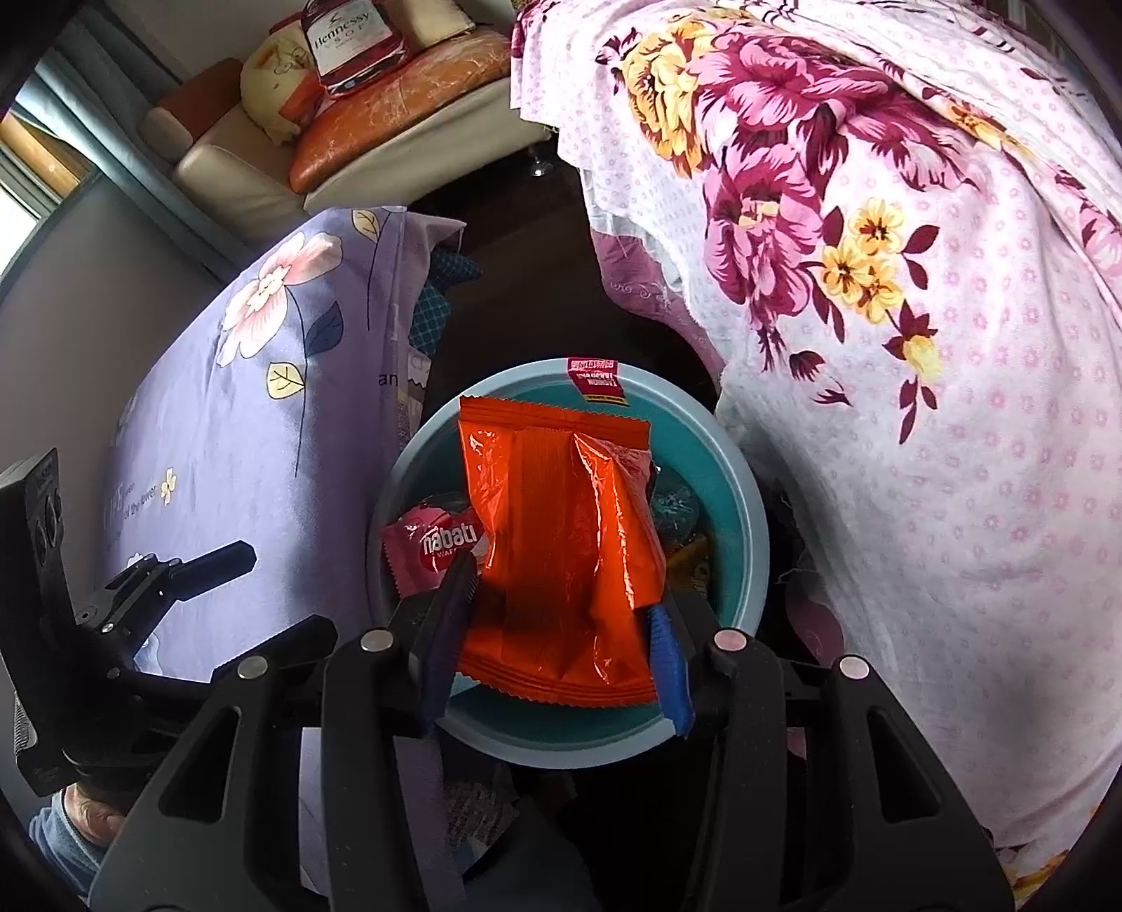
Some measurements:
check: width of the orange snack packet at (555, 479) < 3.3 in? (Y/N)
Y
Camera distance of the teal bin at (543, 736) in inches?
7.9
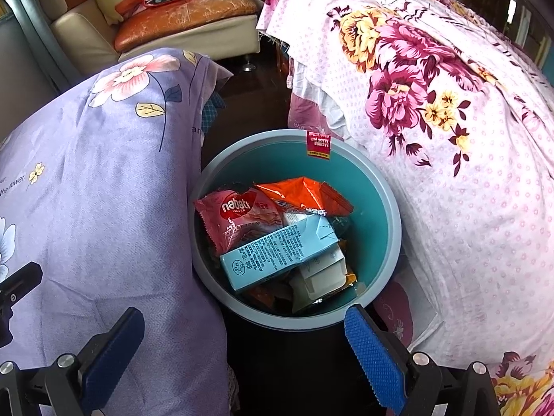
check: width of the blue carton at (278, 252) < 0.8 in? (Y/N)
N
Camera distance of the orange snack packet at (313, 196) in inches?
9.8
